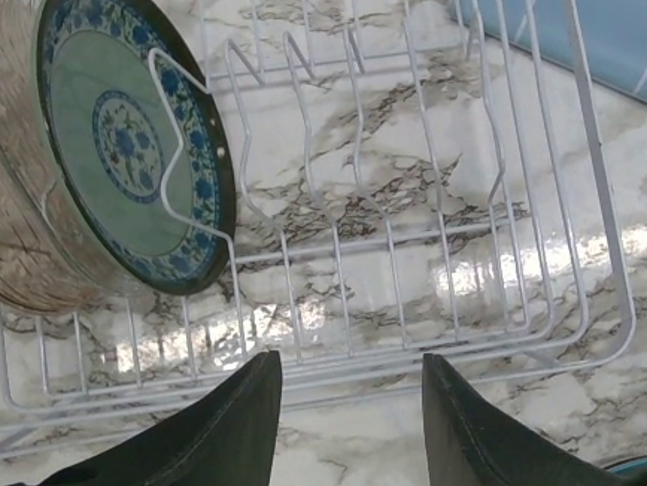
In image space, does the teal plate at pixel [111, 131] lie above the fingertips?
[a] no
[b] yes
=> [b]
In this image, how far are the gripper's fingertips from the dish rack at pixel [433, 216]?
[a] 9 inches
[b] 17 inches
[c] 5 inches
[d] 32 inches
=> [a]
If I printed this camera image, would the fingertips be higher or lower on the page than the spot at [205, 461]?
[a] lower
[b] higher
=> [b]
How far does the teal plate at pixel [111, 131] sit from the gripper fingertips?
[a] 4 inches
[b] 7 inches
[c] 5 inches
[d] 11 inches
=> [b]
